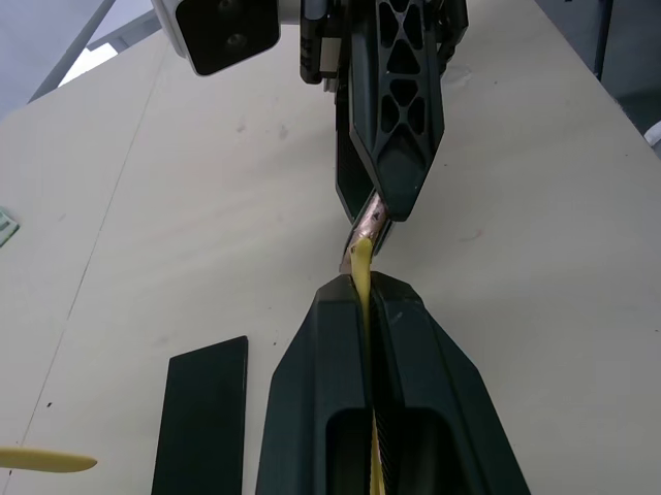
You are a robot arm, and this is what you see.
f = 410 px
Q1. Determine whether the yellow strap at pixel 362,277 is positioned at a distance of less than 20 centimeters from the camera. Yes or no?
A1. Yes

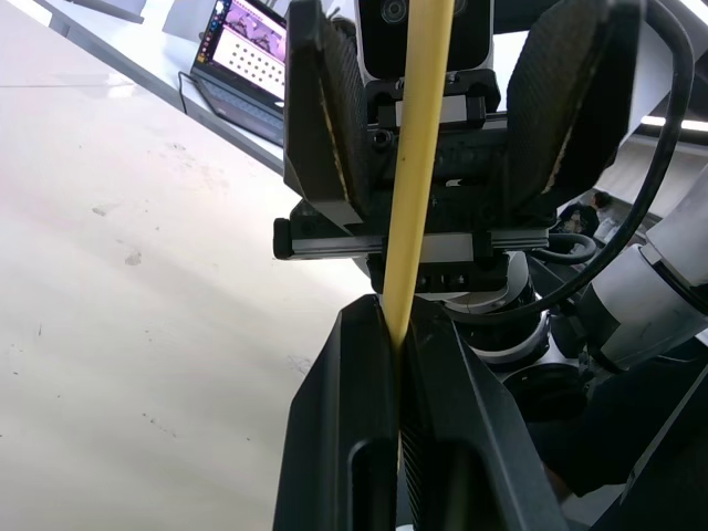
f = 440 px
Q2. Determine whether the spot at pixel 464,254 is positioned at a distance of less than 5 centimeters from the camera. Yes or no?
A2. No

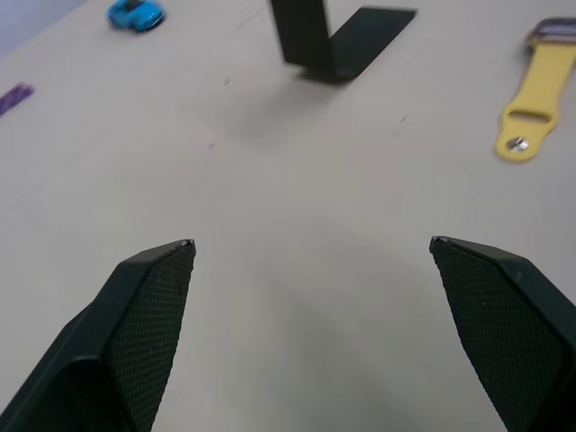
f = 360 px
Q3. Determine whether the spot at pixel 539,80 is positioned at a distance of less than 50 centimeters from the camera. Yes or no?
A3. Yes

